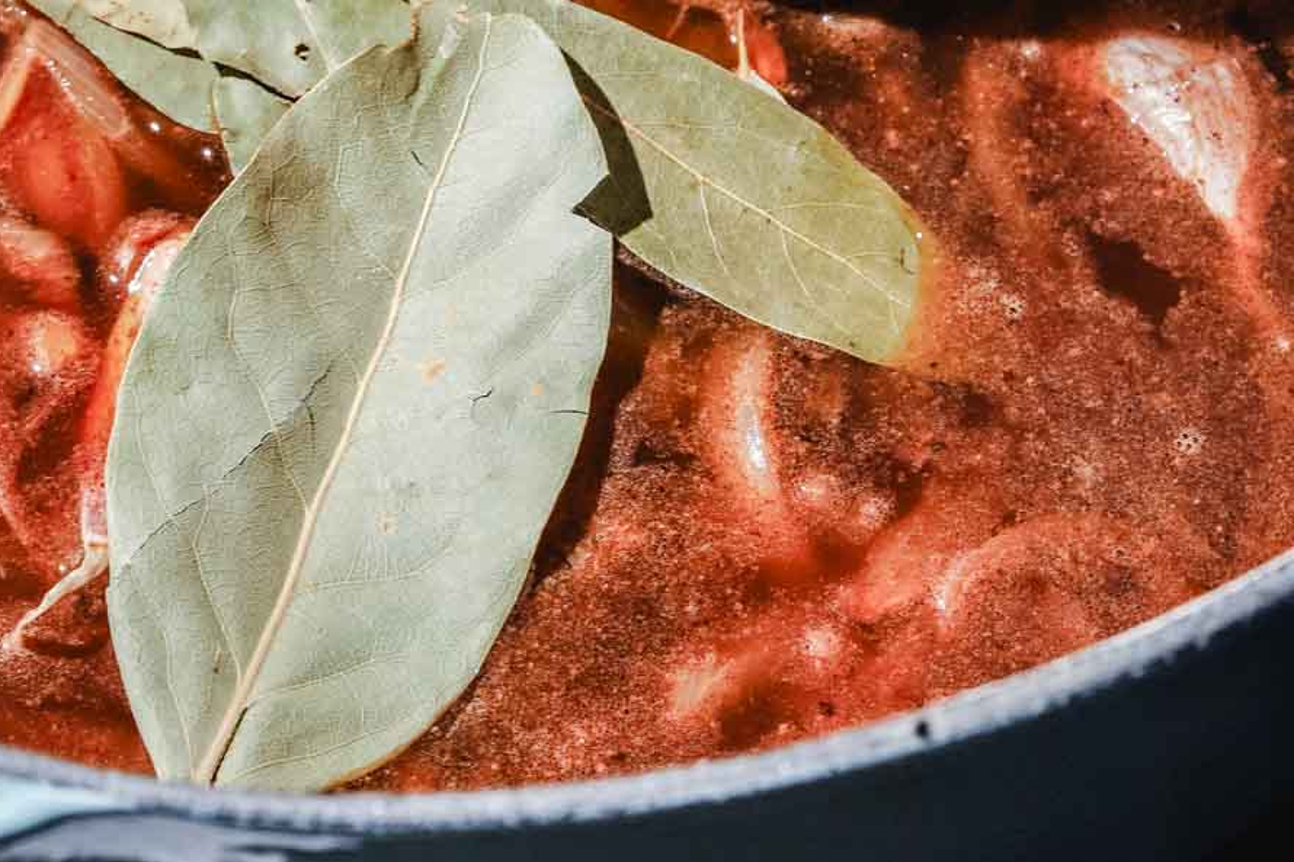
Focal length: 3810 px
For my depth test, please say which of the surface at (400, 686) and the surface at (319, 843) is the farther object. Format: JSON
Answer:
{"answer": "surface at (400, 686)"}
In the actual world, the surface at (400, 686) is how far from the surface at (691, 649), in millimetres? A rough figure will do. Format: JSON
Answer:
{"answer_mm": 38}
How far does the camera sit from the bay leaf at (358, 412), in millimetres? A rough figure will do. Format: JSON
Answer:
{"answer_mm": 352}
